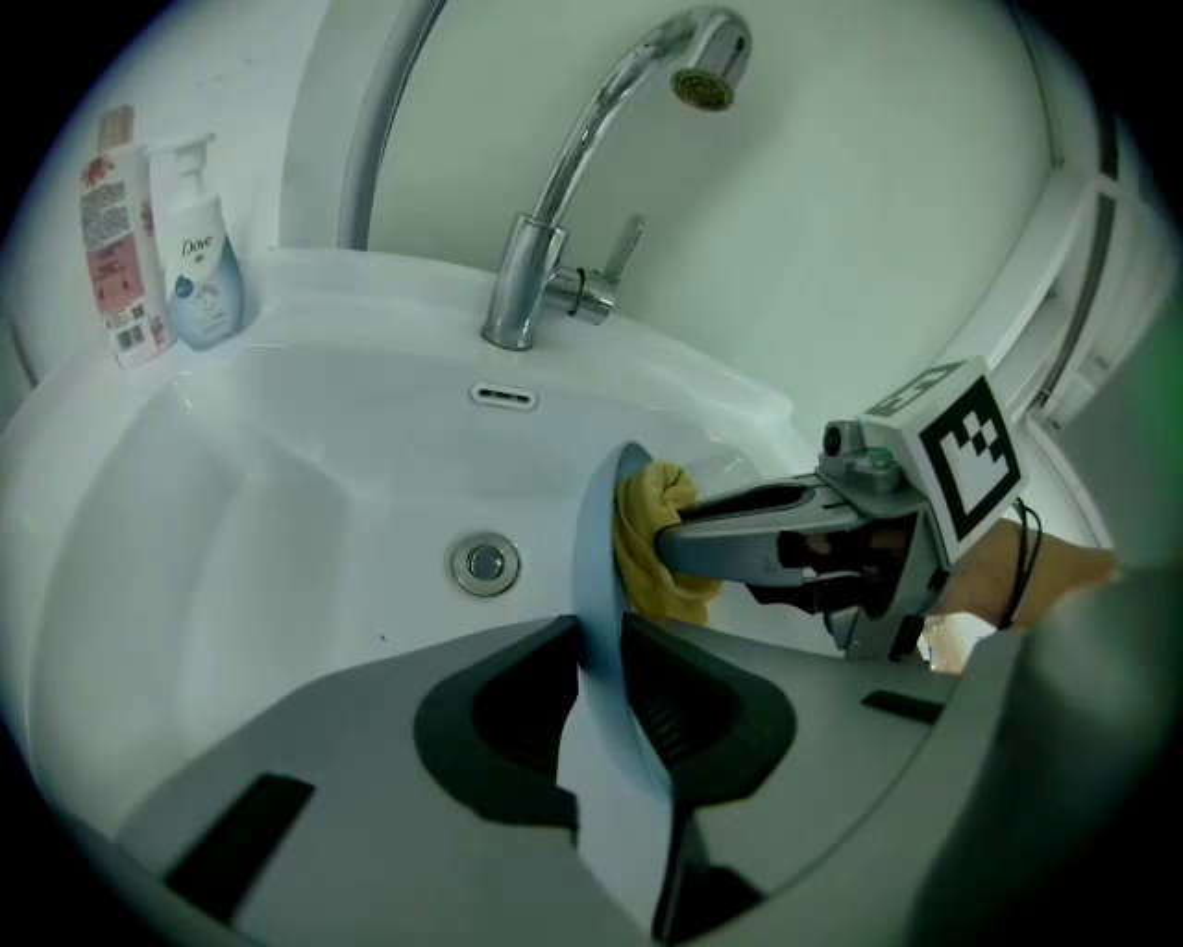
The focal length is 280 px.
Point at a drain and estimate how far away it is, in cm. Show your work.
Location: (487, 563)
Edges: (451, 565), (518, 565)
Size in pixels = 518 − 451 = 67 px
Real size ≈ 6.2 cm
Depth = focal length × real size ÷ size in pixels = 280 × 6.2 ÷ 67 = 25.9 cm
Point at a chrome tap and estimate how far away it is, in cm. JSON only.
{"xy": [514, 291], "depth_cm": 19.3}
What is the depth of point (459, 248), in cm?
29.7
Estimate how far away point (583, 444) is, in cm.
27.3
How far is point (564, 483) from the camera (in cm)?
29.4
